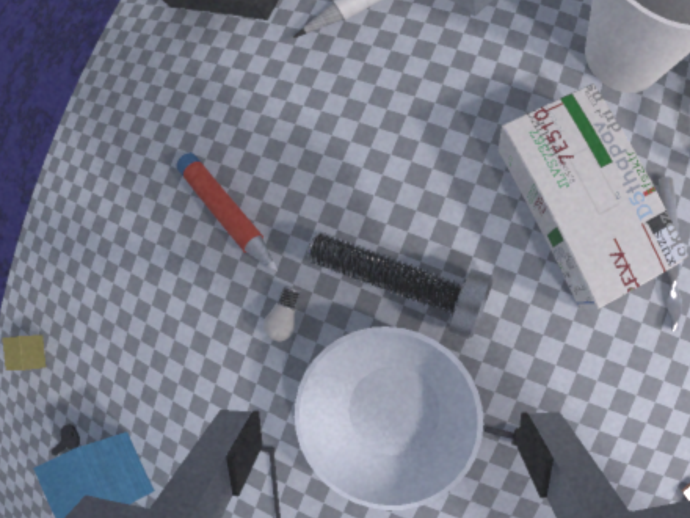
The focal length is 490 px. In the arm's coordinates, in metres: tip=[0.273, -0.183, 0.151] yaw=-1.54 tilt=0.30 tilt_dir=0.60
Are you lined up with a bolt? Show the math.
Bolt: at (406, 280)
Where the gripper would land: (430, 370)
Error right in the image ≈ -0.011 m
Error up in the image ≈ 0.051 m
Image right, in the arm's axes = (cos(yaw), sin(yaw)) = (cos(-1.54), sin(-1.54)) = (0.031, -1.000)
Image up, in the arm's axes = (-sin(yaw), cos(yaw)) = (1.000, 0.031)
Move = error right × image right + error up × image up = -0.011 × (0.031, -1.000) + 0.051 × (1.000, 0.031) = (0.051, 0.013) m
Goal = tip + move = (0.273, -0.183) + (0.051, 0.013) = (0.324, -0.170) m
Length of the move = √(0.051² + 0.013²) = 0.053 m
Lined up (within 0.02 m)? 0.053 ≥ 0.02, so no
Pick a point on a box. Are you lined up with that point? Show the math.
Box: at (590, 196)
Where the gripper would land: (430, 370)
Error right in the image ≈ 0.087 m
Error up in the image ≈ 0.092 m
Image right, in the arm's axes = (cos(yaw), sin(yaw)) = (cos(-1.54), sin(-1.54)) = (0.031, -1.000)
Image up, in the arm's axes = (-sin(yaw), cos(yaw)) = (1.000, 0.031)
Move = error right × image right + error up × image up = 0.087 × (0.031, -1.000) + 0.092 × (1.000, 0.031) = (0.095, -0.084) m
Goal = tip + move = (0.273, -0.183) + (0.095, -0.084) = (0.368, -0.267) m
Length of the move = √(0.095² + (-0.084)²) = 0.127 m
Lined up (within 0.02 m)? 0.127 ≥ 0.02, so no
